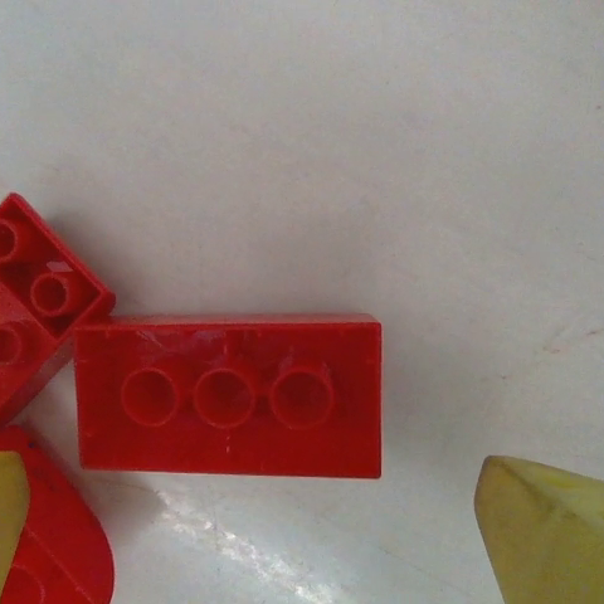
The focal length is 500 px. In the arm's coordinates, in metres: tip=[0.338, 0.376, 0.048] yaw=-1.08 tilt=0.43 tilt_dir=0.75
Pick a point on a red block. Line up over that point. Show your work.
Red block: at (227, 395)
Going straight down, the gripper lands at: (257, 461)
Error right in the picture ≈ -0.006 m
Error up in the picture ≈ 0.014 m
Picture right, in the arm's axes = (cos(yaw), sin(yaw)) = (cos(-1.08), sin(-1.08)) = (0.471, -0.882)
Picture up, in the arm's axes = (-sin(yaw), cos(yaw)) = (0.882, 0.471)
Move = error right · picture right + error up · picture up = -0.006 · (0.471, -0.882) + 0.014 · (0.882, 0.471) = (0.010, 0.012) m
Target = tip + move = (0.338, 0.376) + (0.010, 0.012) = (0.348, 0.388) m
Distance to move = √(0.010² + 0.012²) = 0.016 m
Already lined up (within 0.02 m)? 0.016 < 0.02, so yes
